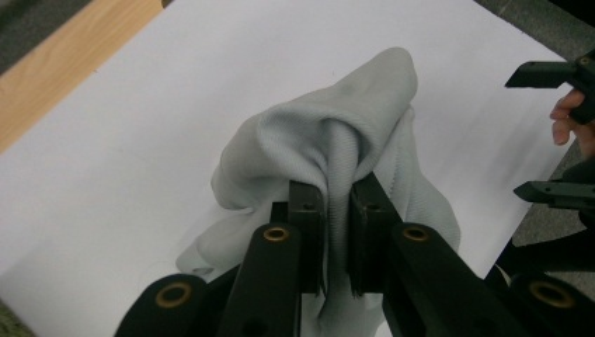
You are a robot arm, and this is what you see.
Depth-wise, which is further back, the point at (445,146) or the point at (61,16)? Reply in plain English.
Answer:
The point at (61,16) is deeper.
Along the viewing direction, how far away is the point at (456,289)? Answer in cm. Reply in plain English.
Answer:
I'd estimate 5.3 centimeters.
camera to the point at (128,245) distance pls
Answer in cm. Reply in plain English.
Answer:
Roughly 32.4 centimeters.
